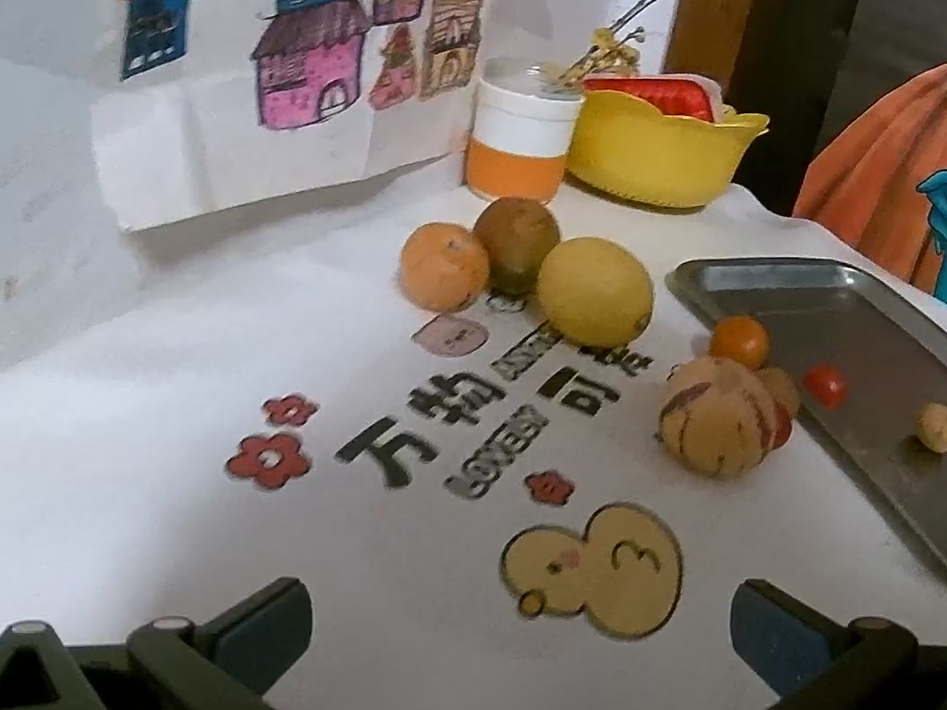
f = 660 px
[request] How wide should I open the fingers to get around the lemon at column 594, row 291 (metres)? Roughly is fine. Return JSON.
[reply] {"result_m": 0.06}
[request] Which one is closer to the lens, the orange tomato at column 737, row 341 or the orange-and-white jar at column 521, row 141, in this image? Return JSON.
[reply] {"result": "orange tomato"}
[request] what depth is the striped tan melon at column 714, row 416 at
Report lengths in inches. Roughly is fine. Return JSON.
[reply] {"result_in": 10}
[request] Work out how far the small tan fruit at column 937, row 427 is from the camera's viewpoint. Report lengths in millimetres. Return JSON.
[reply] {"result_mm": 315}
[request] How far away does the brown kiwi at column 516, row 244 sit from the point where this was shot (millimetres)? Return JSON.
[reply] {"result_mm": 342}
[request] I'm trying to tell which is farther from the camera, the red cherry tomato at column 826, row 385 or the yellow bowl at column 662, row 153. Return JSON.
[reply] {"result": "yellow bowl"}
